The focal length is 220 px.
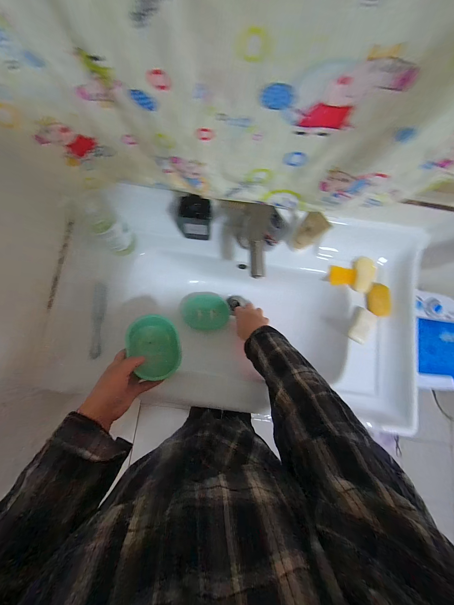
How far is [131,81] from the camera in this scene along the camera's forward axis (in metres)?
0.17

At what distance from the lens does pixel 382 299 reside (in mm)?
554

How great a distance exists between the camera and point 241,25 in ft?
0.42

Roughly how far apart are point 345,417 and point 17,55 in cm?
46.9

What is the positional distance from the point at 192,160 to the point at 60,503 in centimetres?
42.3

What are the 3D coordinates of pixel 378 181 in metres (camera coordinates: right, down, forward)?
(0.143, -0.114, 0.210)

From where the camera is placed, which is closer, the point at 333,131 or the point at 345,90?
the point at 345,90

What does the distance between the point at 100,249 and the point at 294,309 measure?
1.690 feet

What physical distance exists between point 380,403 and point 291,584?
489 mm

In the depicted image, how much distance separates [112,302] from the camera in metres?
0.53

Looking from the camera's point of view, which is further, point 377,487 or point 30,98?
point 377,487

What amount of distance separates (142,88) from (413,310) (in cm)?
64.1

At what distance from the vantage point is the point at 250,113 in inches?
6.97

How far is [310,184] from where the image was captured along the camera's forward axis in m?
0.24

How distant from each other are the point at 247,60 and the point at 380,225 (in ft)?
2.01

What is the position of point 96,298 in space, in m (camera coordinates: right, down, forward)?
(-0.295, -0.010, 0.503)

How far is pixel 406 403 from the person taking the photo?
50.3cm

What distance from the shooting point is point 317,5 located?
0.12m

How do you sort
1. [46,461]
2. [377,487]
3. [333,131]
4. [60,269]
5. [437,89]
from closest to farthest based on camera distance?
[437,89] → [333,131] → [377,487] → [46,461] → [60,269]

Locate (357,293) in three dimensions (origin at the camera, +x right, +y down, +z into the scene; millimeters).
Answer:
(329, -23, 562)

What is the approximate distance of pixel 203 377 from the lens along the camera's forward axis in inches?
24.30

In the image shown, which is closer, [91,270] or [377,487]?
[377,487]

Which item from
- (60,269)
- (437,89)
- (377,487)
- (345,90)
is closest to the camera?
(437,89)
